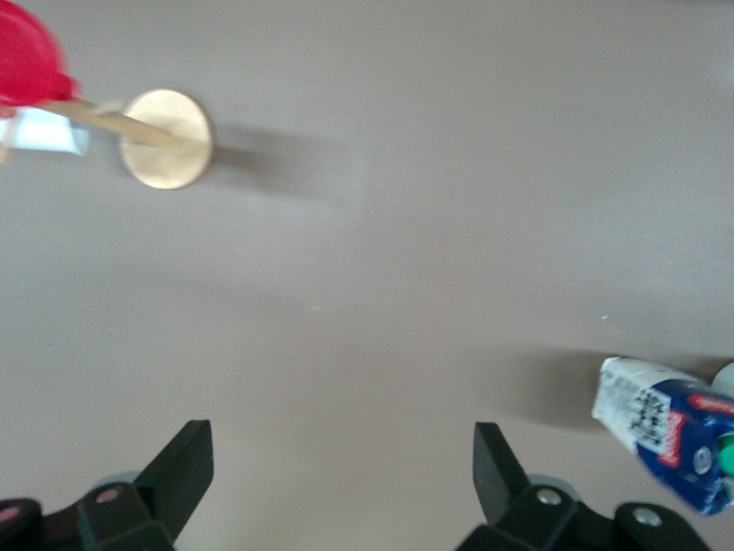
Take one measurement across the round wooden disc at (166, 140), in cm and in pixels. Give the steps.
True span ≈ 12.3 cm
Opposite edges: (166, 90), (166, 188)
Apparent span = 188 − 90 = 98 px
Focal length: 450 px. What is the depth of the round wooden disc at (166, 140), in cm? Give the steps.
Depth = focal length × true span / apparent span = 450 × 12.3 / 98 = 56.5 cm
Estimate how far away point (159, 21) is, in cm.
56.0
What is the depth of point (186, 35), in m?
0.557
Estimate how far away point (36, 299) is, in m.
0.633
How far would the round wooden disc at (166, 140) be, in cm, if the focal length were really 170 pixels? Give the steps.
Depth = focal length × true span / apparent span = 170 × 12.3 / 98 = 21.3 cm
